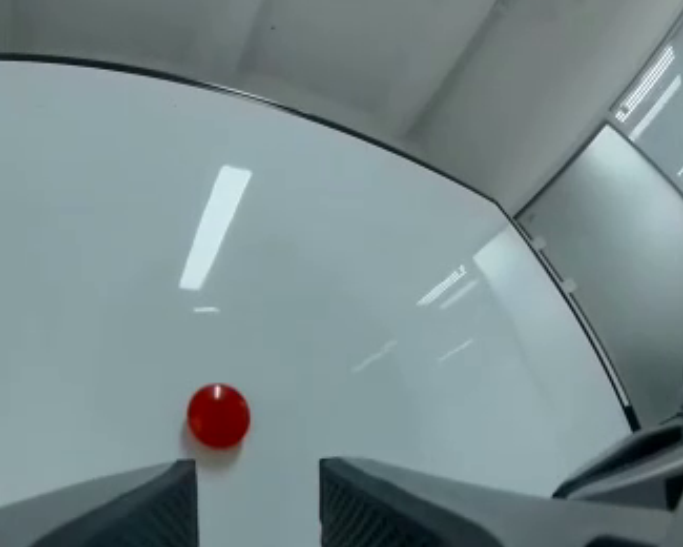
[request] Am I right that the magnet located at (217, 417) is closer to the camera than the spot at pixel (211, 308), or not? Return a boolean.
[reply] True
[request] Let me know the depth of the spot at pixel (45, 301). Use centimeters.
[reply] 11.5 cm.
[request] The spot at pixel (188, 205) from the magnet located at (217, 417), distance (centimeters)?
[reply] 15.9 cm or so.
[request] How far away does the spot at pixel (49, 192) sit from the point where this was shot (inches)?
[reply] Somewhere near 6.0 in.
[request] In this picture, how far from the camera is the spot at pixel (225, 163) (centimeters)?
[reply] The depth is 27.6 cm.
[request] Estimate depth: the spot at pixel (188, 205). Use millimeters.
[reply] Roughly 214 mm.
